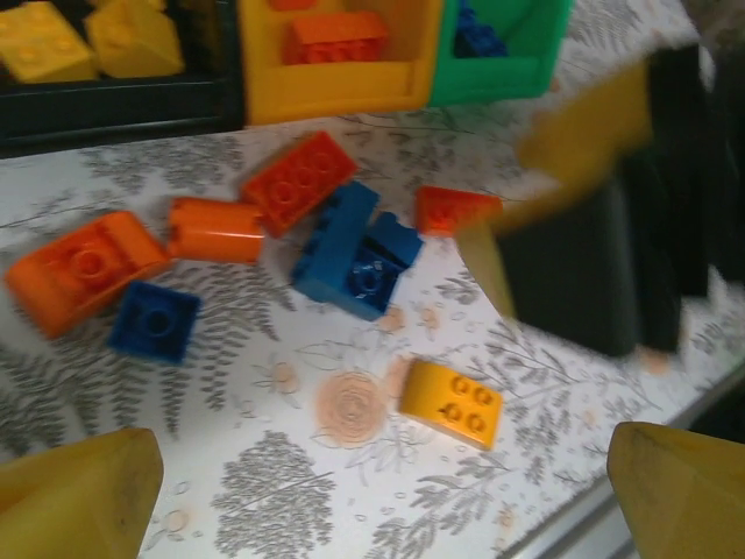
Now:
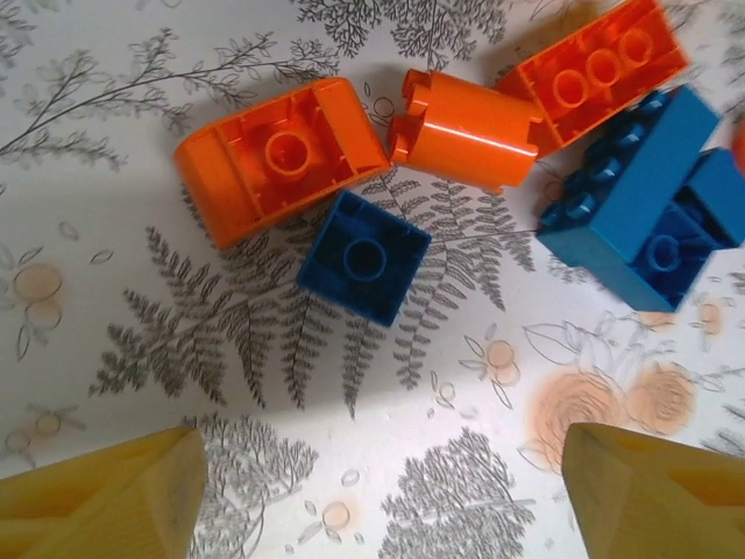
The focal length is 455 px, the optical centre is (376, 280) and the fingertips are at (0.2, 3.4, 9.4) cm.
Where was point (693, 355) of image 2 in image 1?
[424, 345]
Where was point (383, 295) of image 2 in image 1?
[176, 343]
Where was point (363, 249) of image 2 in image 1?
[156, 316]
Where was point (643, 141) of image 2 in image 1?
[333, 215]
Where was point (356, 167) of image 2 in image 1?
[141, 264]
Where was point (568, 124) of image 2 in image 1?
[286, 213]
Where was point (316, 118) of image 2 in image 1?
[109, 238]
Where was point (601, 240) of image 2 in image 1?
[317, 279]
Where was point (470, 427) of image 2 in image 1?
[271, 429]
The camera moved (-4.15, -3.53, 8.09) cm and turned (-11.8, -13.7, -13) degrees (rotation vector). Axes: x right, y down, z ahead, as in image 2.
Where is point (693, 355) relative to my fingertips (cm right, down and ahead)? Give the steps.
In image 1: (424, 345)
Lens distortion: small
Corrected for the turn = (424, 345) rotated by (11.8, 13.7, 13) degrees = (531, 274)
Shift in x = 531 - 693 = -162 px
Pixels from centre = 531 - 376 = 155 px
Depth = (focal length * move right - pixels from centre * move ahead) / shift = (455 * (-4.15) - 155 * 8.09) / (-162) = (-1888.25 - 1253.95) / (-162) = -3142.2 / (-162) = 19.4 cm
Right of the camera: about 13.7 cm
Down from the camera: about 3.3 cm
Offset = (right, down, depth) - fingertips = (13.7, 3.3, 19.4) - (0.2, 3.4, 9.4) = (13.5, -0.1, 10.0) cm
Between the fingers? no
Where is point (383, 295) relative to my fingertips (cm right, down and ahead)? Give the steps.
In image 1: (176, 343)
Lens distortion: small
Corrected for the turn = (176, 343) rotated by (11.8, 13.7, 13) degrees = (297, 217)
Shift in x = 297 - 383 = -86 px
Pixels from centre = 297 - 376 = -79 px
Depth = (focal length * move right - pixels from centre * move ahead) / shift = (455 * (-4.15) - (-79) * 8.09) / (-86) = (-1888.25 - (-639.11)) / (-86) = -1249.14 / (-86) = 14.5 cm
Right of the camera = (x - centre x) * depth / focal length = (383 - 376) * 14.5 / 455 = 0.2 cm
Down from the camera = (y - centre y) * depth / focal length = (295 - 280) * 14.5 / 455 = 0.5 cm
Offset = (right, down, depth) - fingertips = (0.2, 0.5, 14.5) - (0.2, 3.4, 9.4) = (0.0, -2.9, 5.1) cm
Between the fingers? no
